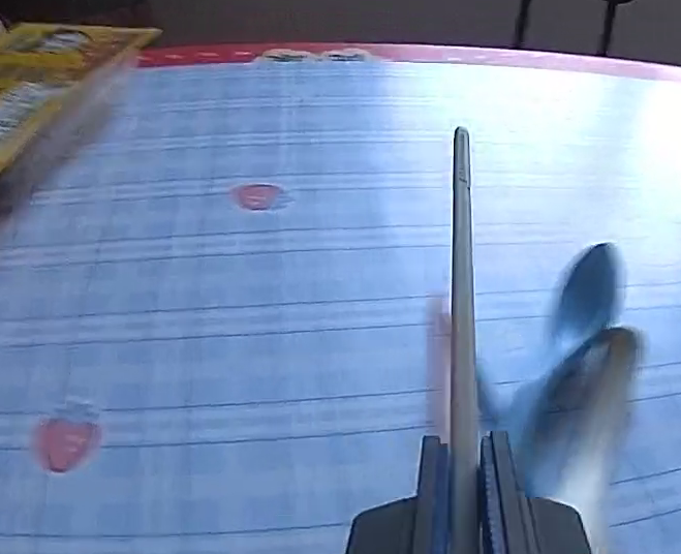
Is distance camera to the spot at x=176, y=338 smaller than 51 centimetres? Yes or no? Yes.
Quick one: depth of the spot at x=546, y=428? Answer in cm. 21.1 centimetres.
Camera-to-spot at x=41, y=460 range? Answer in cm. 19.9 centimetres.
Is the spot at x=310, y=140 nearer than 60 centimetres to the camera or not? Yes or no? Yes.
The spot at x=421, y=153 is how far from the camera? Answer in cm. 36.1 centimetres.
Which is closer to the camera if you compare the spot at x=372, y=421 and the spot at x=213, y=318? The spot at x=372, y=421.
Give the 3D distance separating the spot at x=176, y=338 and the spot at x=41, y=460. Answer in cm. 7.2 centimetres.
